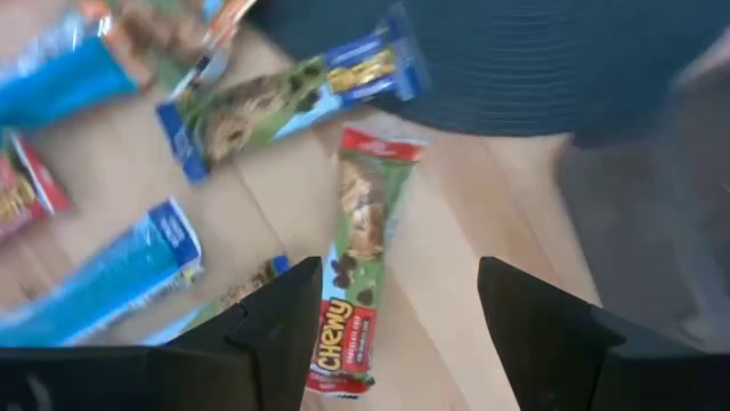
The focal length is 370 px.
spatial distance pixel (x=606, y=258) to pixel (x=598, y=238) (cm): 1.2
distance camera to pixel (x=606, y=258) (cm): 20.5
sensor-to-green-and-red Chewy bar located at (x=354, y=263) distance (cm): 17.9
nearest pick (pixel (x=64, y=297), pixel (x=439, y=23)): pixel (x=64, y=297)
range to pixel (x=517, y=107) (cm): 20.4
